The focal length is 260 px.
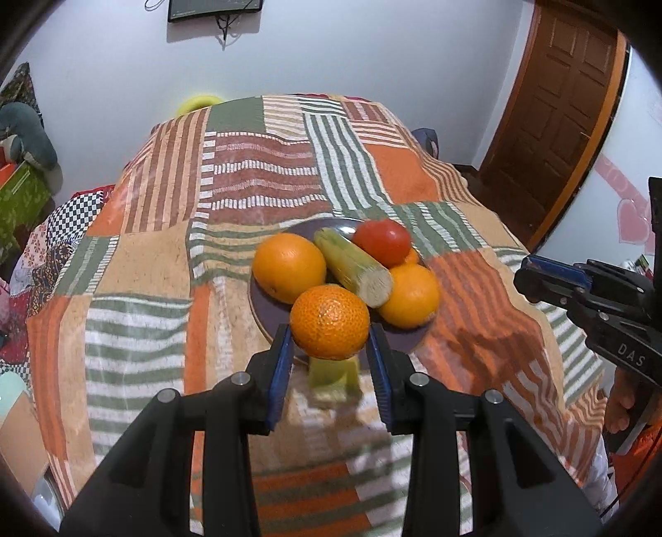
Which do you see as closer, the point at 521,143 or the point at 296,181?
the point at 296,181

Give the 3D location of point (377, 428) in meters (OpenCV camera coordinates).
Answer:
(0.035, 0.125, 0.165)

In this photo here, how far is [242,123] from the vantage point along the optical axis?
38.7 cm

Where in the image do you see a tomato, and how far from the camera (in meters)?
(383, 241), 0.220 meters

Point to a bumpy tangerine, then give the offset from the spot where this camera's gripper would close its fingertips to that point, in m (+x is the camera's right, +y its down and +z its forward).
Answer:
(330, 321), offset (0.000, -0.012, -0.030)

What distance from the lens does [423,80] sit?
116.6 cm

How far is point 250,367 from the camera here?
0.085 meters

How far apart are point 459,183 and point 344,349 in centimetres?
52.8

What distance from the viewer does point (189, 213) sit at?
30.7 cm

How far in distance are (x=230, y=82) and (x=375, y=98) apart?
79.1cm

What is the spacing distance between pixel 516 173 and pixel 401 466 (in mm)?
2170

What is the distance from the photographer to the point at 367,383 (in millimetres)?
191

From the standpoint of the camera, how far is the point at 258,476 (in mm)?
132

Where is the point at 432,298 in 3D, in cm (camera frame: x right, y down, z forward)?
(8.9, 2.8, 21.4)

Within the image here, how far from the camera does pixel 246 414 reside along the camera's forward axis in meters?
0.063

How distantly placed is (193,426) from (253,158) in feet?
1.253

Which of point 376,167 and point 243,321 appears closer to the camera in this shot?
point 243,321

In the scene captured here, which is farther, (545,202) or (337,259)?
(545,202)

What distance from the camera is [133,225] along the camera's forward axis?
0.276 metres
